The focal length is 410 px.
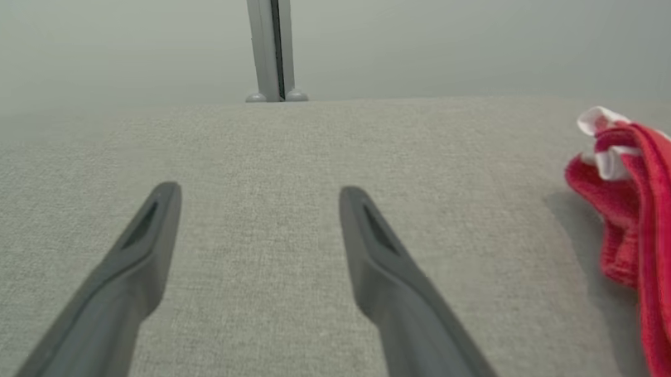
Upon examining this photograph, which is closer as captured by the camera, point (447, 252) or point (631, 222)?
point (631, 222)

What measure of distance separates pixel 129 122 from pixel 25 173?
10.5cm

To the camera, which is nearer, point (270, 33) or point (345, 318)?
point (345, 318)

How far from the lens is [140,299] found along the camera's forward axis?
0.246 feet

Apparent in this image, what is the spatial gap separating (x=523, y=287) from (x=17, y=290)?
265mm

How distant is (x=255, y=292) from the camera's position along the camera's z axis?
203 millimetres

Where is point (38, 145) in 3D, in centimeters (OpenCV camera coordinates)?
(-27.1, -3.9, 32.7)

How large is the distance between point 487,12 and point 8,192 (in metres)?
0.642

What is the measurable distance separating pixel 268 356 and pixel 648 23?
71.9 cm

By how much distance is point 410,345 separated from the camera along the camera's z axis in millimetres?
74

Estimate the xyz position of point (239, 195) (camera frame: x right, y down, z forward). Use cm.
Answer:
(-6.4, 0.5, 26.3)

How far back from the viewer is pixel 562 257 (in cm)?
23.2

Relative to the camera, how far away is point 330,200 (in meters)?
0.261

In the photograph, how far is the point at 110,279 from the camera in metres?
0.071

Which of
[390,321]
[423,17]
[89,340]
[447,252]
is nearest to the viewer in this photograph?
[89,340]

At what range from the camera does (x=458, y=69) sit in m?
0.673

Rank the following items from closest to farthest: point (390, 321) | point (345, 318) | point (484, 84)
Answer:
point (390, 321) < point (345, 318) < point (484, 84)

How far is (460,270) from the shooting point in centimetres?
22.1

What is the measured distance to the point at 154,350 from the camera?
0.175m

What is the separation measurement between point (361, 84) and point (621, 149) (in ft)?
1.683

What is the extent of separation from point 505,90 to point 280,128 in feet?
1.578

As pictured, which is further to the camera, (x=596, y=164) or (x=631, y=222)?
(x=596, y=164)

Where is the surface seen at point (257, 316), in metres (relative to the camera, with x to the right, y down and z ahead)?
(-0.038, 0.062, 0.193)
